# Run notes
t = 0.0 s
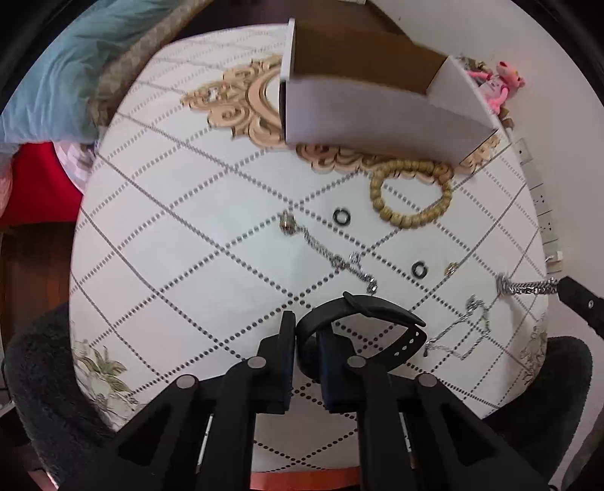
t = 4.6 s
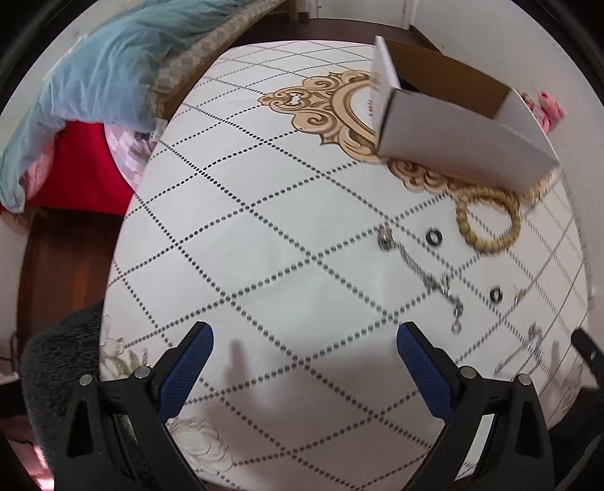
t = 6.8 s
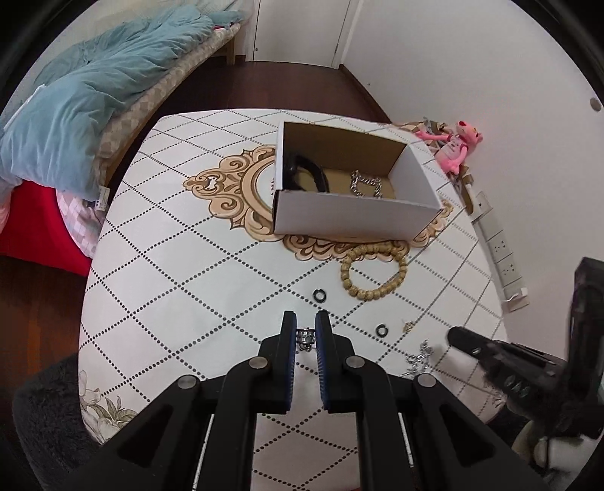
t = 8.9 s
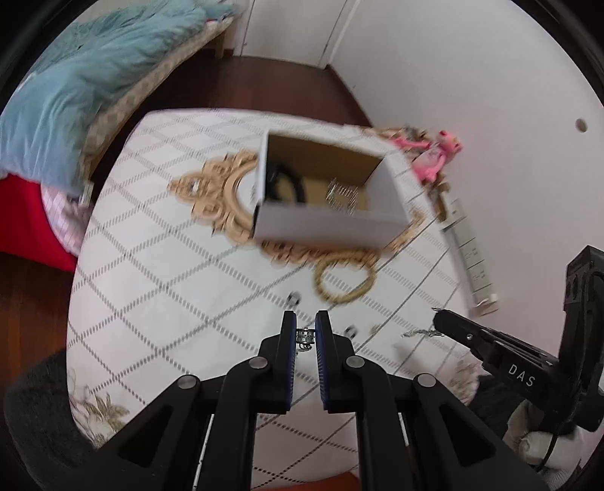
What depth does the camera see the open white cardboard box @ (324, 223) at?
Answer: 240 millimetres
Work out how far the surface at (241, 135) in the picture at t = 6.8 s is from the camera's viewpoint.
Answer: 324 millimetres
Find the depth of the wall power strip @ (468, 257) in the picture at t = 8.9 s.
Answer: 695 millimetres
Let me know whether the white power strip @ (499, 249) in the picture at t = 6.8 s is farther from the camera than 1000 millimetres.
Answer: No
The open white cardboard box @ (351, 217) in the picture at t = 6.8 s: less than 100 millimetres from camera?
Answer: No
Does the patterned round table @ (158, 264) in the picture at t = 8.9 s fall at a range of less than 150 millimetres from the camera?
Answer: No
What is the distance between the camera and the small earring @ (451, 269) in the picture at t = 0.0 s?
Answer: 169 millimetres
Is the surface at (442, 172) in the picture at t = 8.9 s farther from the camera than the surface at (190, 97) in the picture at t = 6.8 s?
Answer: No
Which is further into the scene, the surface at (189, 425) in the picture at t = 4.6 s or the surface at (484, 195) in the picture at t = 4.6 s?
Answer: The surface at (484, 195) in the picture at t = 4.6 s
